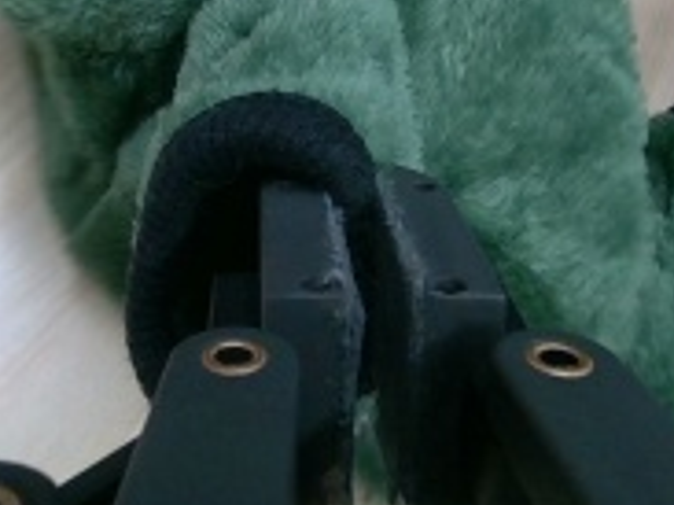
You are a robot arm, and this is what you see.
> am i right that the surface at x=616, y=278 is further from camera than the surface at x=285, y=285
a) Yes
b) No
a) Yes
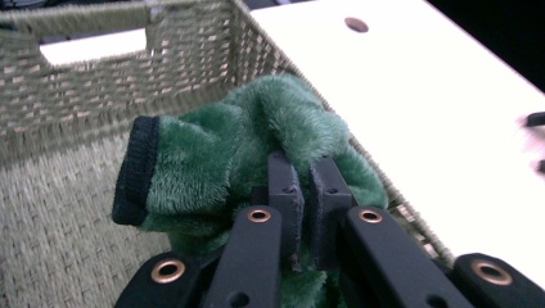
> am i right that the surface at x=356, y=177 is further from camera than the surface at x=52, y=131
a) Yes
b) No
b) No
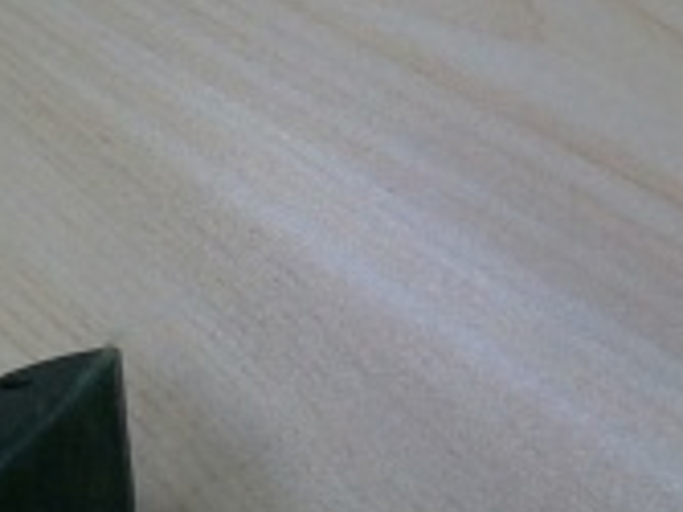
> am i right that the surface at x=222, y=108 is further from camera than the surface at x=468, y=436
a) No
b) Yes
b) Yes
